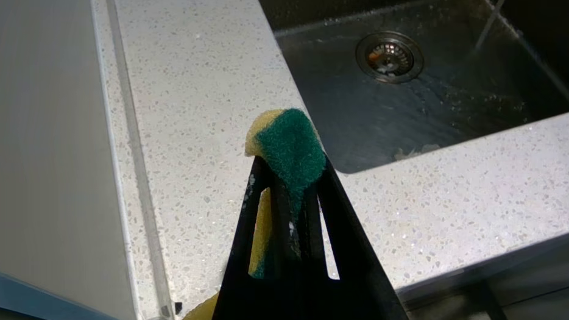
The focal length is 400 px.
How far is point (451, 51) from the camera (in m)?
0.71
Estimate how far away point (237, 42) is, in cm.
42.1
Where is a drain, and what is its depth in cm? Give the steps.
Pixel: (388, 54)
Endpoints: (356, 57), (422, 57)
Size in the image = 422 - 356 = 66 px
Actual size ≈ 12.0 cm
Depth = focal length · actual size / size in the image = 400 · 12.0 / 66 = 72.7 cm
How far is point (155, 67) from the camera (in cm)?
40.2
